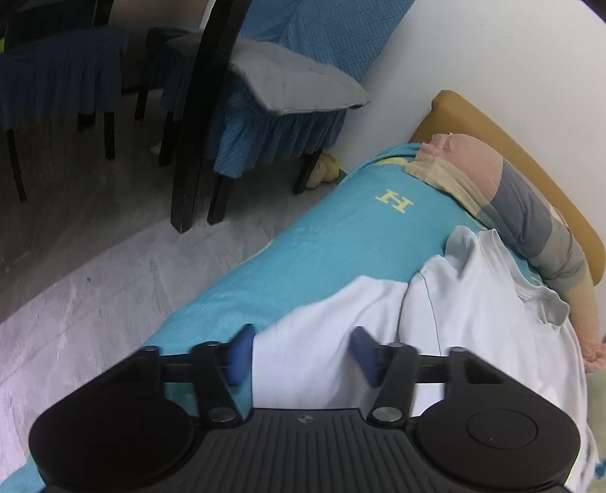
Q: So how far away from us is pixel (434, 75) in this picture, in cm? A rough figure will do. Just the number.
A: 70
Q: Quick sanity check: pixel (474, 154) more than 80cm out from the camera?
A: No
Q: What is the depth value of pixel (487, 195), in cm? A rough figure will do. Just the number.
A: 41
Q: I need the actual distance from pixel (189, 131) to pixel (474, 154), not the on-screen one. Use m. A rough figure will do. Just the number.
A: 0.55
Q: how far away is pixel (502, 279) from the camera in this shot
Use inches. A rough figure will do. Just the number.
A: 12
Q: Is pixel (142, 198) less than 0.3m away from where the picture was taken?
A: No
